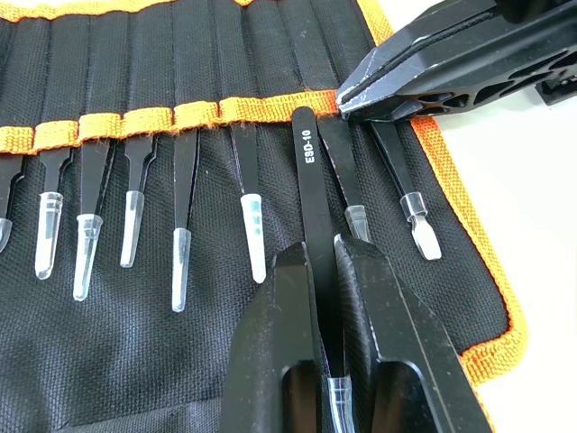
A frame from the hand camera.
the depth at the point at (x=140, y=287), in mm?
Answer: About 105 millimetres.
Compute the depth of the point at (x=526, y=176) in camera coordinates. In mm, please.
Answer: 138 millimetres, roughly.
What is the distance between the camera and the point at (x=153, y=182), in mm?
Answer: Around 117 millimetres.
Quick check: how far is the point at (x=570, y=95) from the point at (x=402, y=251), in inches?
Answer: roughly 4.2 inches
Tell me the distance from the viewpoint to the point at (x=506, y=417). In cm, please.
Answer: It's about 10.0 centimetres away.
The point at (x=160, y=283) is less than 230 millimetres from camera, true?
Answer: Yes
